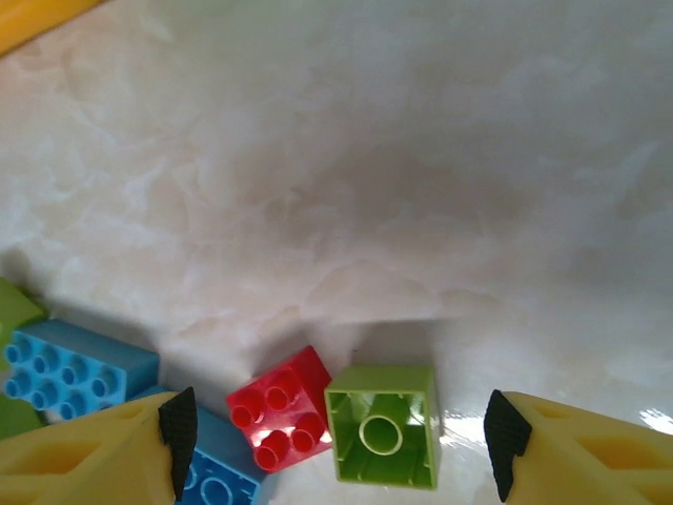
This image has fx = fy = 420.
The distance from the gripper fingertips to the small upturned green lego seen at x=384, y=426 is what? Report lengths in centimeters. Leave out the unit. 5.0
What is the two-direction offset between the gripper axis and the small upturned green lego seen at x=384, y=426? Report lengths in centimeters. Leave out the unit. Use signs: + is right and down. (1.5, 3.8)
